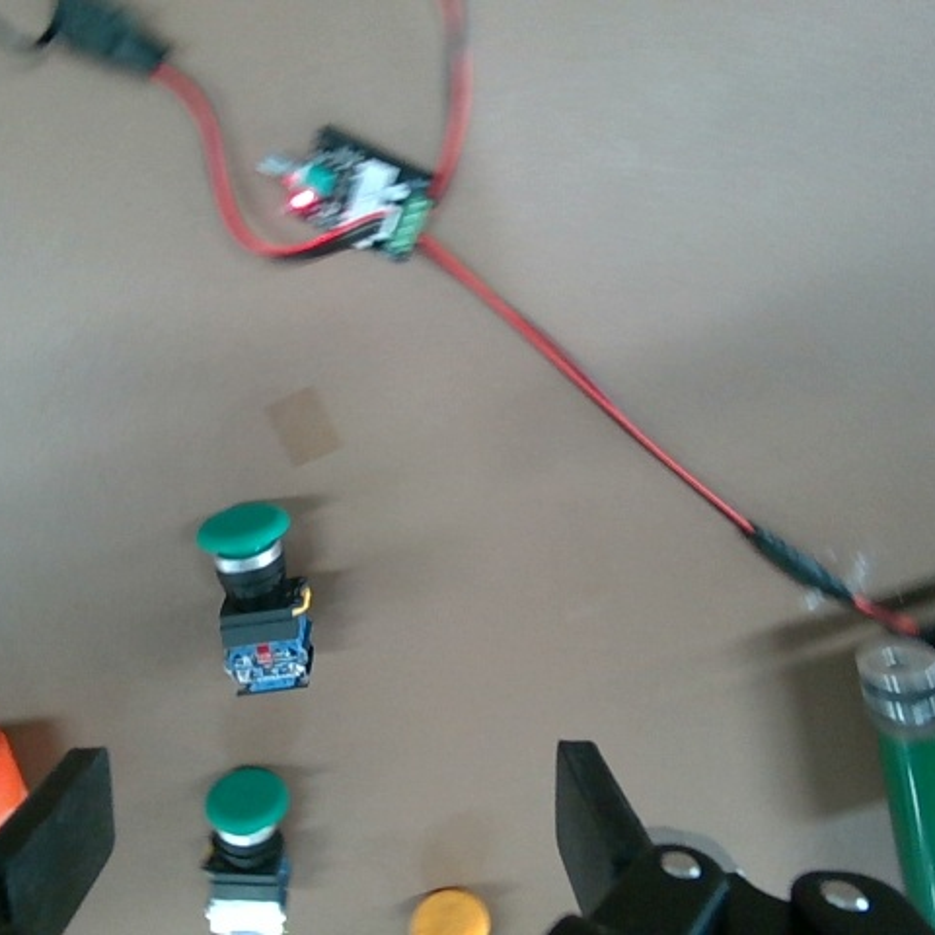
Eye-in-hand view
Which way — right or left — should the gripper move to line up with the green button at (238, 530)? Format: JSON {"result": "left"}
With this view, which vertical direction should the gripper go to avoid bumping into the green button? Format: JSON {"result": "down"}
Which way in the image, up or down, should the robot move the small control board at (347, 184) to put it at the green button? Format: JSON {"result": "down"}
